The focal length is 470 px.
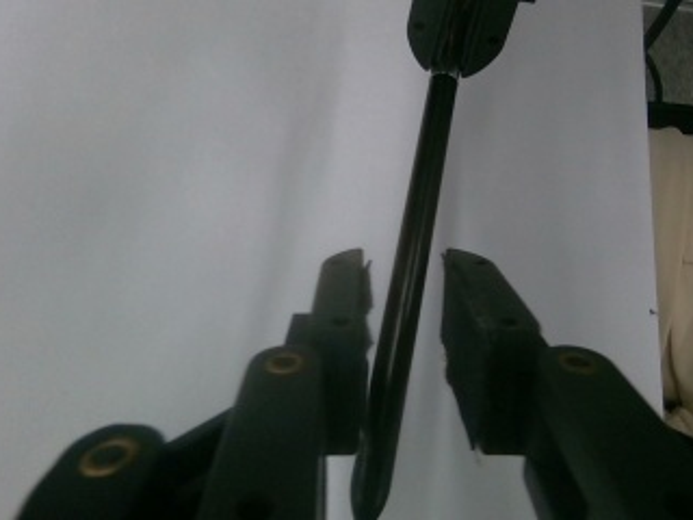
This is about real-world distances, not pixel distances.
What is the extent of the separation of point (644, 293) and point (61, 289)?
0.216 metres

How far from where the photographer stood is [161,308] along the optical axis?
167mm

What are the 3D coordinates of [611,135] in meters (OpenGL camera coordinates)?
(0.115, 0.054, -0.199)

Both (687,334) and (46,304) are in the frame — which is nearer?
(46,304)

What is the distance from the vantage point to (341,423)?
0.080m

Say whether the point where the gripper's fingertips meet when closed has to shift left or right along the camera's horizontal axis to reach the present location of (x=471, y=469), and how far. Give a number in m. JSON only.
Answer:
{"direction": "right", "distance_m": 0.028}

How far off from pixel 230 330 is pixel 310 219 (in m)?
0.050

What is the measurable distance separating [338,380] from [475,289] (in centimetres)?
3.2

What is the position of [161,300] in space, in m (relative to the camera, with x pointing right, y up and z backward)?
(-0.066, -0.014, -0.168)

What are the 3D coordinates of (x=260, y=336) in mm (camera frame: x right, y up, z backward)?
(-30, -27, -165)

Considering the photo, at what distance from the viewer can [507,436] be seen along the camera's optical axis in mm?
78

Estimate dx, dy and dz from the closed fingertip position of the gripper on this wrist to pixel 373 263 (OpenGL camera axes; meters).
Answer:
(-0.003, 0.005, -0.064)

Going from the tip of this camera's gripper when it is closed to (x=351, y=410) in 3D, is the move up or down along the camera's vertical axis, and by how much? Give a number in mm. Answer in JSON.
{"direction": "down", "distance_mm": 19}

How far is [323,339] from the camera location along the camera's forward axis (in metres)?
0.079

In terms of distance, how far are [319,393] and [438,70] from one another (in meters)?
0.091

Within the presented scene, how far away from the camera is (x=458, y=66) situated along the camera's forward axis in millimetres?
119

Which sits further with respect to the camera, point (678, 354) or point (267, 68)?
point (678, 354)

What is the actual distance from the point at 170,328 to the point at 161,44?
124mm

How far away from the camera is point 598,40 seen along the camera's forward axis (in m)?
0.215

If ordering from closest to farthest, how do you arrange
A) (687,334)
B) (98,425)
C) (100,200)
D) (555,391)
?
(555,391) → (98,425) → (100,200) → (687,334)

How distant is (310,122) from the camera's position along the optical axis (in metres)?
0.194

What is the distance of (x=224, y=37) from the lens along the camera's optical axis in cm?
20.5

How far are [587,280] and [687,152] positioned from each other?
20.6 centimetres

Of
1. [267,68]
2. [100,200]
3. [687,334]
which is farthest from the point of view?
[687,334]

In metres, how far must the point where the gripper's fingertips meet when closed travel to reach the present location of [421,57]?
0.061

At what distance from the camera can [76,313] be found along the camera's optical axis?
165 millimetres

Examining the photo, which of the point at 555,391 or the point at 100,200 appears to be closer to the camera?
the point at 555,391
